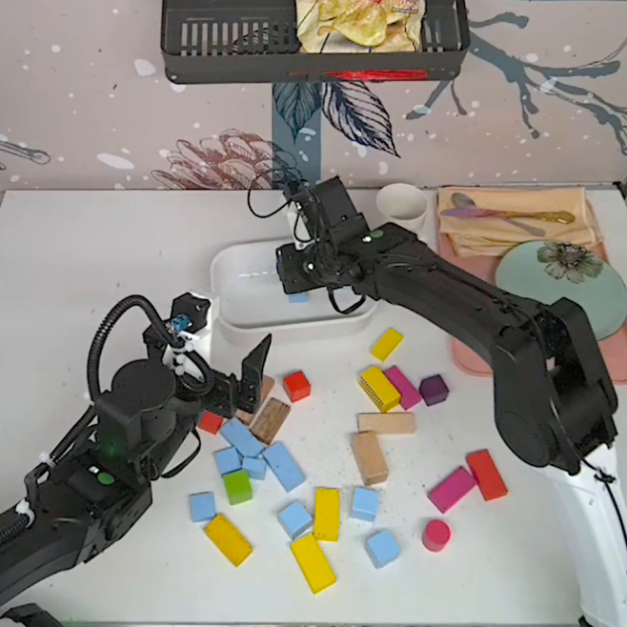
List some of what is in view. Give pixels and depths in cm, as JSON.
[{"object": "blue cube", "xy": [293, 516], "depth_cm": 85.5}, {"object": "long yellow block", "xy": [317, 571], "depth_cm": 82.2}, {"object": "blue cube", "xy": [366, 501], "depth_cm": 87.5}, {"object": "blue cube", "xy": [383, 548], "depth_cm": 83.2}, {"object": "magenta long block", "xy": [449, 490], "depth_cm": 88.2}, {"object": "green cube", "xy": [237, 485], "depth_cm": 87.9}]
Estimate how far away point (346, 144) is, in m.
1.20
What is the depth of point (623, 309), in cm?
104.1
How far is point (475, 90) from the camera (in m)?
1.12
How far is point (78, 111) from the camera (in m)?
1.15
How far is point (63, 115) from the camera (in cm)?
114.3
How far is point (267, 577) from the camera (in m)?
0.82
